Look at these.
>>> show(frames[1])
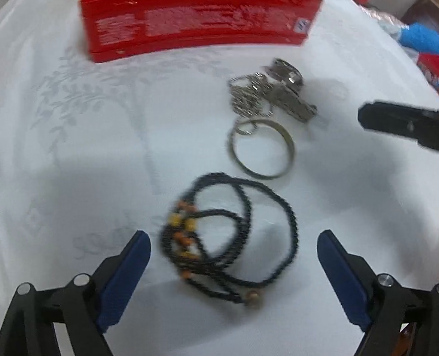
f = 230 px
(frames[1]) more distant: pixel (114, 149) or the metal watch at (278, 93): The metal watch at (278, 93).
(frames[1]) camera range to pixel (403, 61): 29.9 cm.
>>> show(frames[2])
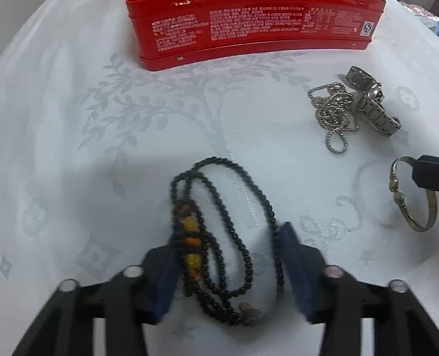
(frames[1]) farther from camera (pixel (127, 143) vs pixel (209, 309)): Pixel (127, 143).
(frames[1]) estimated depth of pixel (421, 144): 9.5 cm.
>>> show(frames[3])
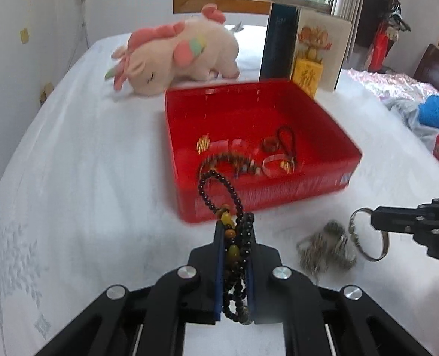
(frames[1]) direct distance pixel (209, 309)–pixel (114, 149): 12.2 cm.
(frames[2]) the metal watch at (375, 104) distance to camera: 13.5 cm.
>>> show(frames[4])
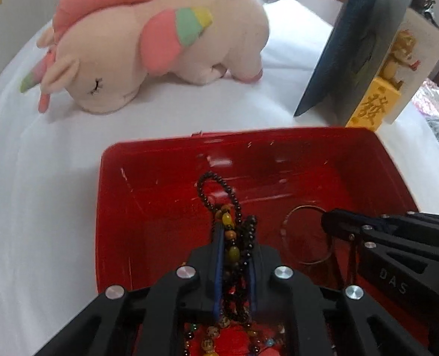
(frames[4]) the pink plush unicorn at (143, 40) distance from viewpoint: 17.9 cm.
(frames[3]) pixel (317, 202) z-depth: 29.9 cm.
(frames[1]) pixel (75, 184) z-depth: 13.6 cm.
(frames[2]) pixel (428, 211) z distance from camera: 11.7 cm.
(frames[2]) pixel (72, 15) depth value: 27.4 cm.
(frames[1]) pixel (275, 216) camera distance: 14.5 cm.
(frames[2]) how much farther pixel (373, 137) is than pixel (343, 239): 2.8 cm.
